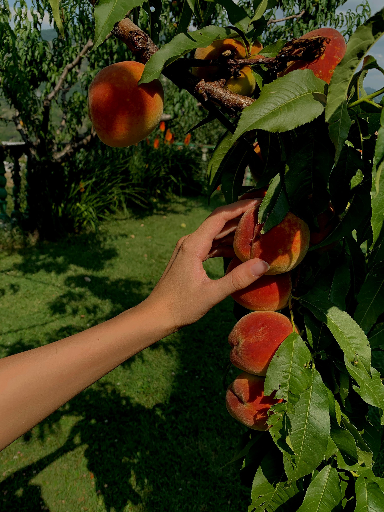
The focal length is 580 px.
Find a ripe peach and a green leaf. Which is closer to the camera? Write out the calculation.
Ripe peach: at (124, 104), depth: about 53.1 cm
Green leaf: at (310, 427), depth: about 46.2 cm
Depths: 46.2 < 53.1
Closer to the camera: green leaf
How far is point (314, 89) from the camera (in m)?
0.420
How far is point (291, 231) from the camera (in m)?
0.481
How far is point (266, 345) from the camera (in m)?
0.507
